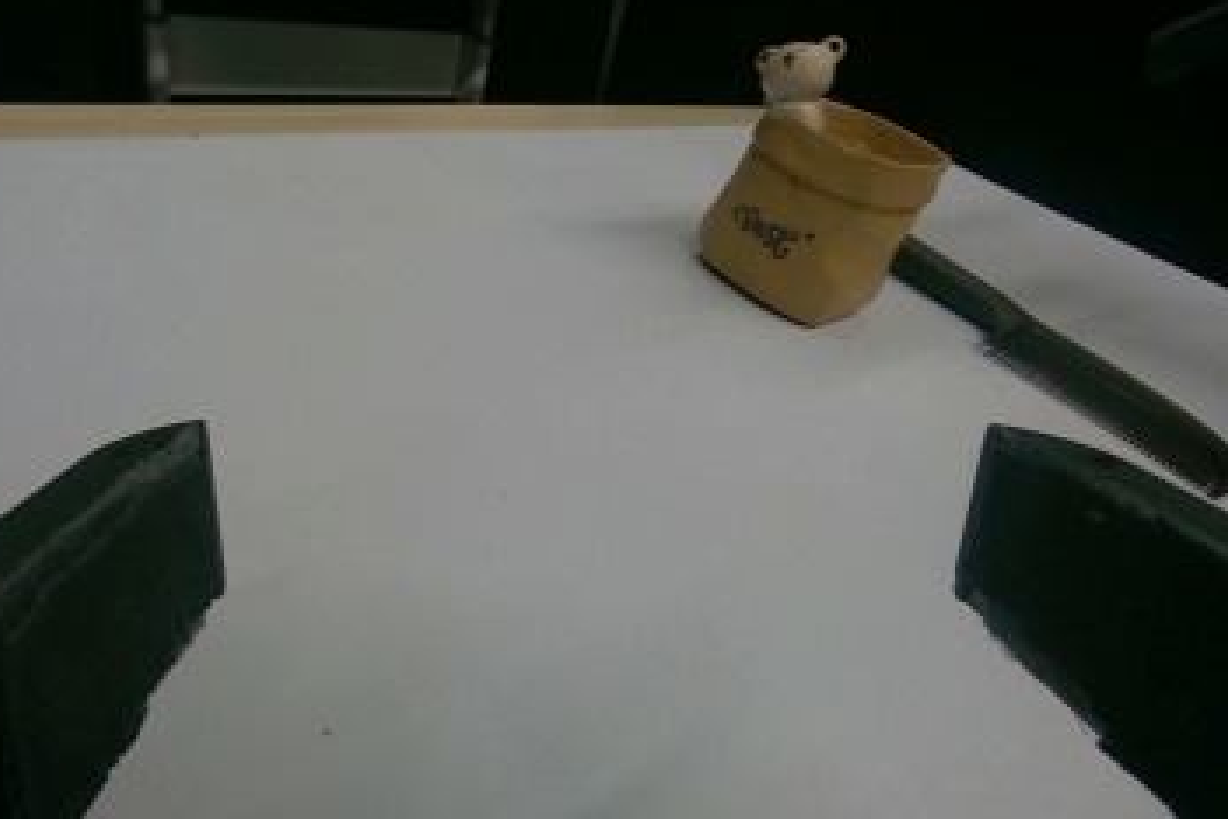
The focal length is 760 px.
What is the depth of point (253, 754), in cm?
14.4
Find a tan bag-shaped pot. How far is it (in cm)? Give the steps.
Location: (823, 197)
Edge pixels: (739, 163), (895, 250)
Size in pixels = sqrt((895 - 739)^2 + (250 - 163)^2) = 179 px
Real size: about 7.5 cm
Distance from the camera = focal length * real size / size in pixels = 760 * 7.5 / 179 = 31.8 cm
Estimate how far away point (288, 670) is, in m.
0.159
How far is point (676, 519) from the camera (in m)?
0.221
